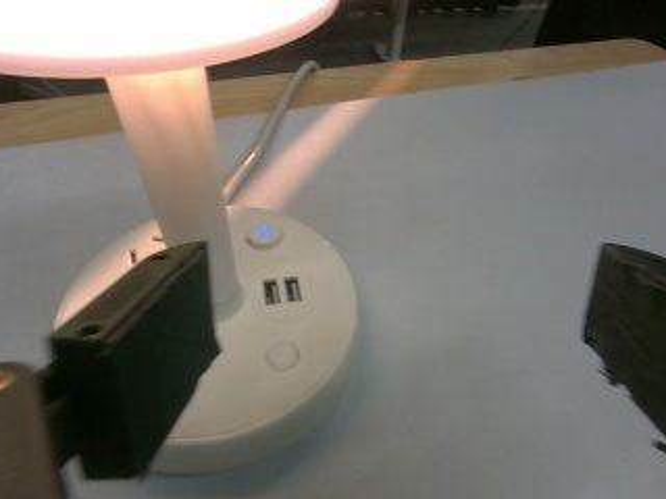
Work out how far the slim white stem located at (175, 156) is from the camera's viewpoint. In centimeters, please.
12 centimeters
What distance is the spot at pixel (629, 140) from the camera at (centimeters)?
34 centimeters
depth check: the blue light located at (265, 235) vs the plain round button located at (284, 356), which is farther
The blue light
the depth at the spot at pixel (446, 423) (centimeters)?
18 centimeters
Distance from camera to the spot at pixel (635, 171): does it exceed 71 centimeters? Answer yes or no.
No
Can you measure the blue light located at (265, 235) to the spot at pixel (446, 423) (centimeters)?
11 centimeters
